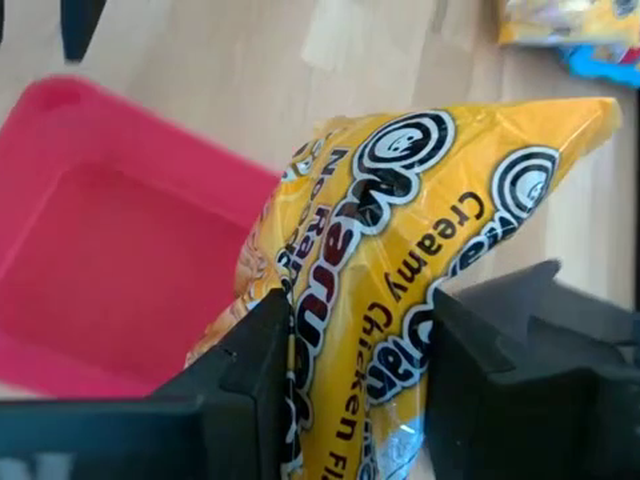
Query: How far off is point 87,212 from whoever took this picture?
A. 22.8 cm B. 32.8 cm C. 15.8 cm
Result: A. 22.8 cm
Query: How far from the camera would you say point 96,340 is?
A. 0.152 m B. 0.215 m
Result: B. 0.215 m
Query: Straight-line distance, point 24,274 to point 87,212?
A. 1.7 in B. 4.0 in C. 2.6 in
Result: A. 1.7 in
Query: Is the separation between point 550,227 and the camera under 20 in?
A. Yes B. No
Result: A. Yes
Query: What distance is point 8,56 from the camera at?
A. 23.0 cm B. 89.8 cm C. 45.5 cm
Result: A. 23.0 cm
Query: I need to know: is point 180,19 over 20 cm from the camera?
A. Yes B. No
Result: A. Yes
